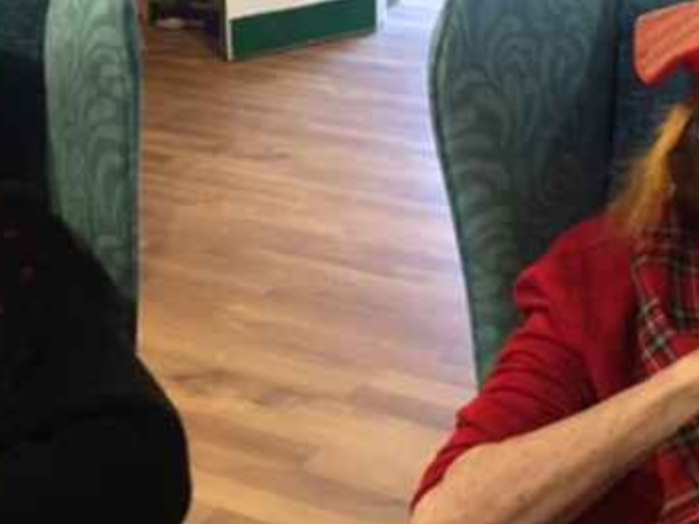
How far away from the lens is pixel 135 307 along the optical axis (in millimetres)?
1261

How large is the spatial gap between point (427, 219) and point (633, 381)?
204cm

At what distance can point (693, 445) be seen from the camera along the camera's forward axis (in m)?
1.06

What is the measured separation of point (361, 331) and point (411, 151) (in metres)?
1.11

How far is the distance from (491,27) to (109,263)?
0.43 m

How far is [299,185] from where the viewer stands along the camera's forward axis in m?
3.38

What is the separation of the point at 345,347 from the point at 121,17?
1.43 meters

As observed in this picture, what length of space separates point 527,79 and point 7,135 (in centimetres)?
54

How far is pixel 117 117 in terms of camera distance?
118 cm

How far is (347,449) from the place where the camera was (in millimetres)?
2207

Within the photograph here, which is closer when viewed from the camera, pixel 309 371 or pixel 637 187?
pixel 637 187

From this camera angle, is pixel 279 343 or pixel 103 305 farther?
pixel 279 343

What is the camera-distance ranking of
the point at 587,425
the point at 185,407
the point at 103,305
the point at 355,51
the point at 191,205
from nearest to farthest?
the point at 587,425
the point at 103,305
the point at 185,407
the point at 191,205
the point at 355,51

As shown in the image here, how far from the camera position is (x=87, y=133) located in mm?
1200

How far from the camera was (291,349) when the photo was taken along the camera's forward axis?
2542 millimetres

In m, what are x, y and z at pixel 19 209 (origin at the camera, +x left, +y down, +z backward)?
(0.31, -0.05, -1.21)

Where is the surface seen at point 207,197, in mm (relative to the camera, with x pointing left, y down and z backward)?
(371, -172, -3313)

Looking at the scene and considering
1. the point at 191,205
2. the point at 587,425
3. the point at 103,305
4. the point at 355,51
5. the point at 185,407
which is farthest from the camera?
the point at 355,51

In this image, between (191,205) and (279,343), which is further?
(191,205)

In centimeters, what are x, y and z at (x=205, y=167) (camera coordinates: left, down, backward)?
(40, -27, -353)

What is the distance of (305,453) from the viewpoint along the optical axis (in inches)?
86.8

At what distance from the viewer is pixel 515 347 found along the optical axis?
113 centimetres

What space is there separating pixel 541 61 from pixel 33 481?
23.9 inches
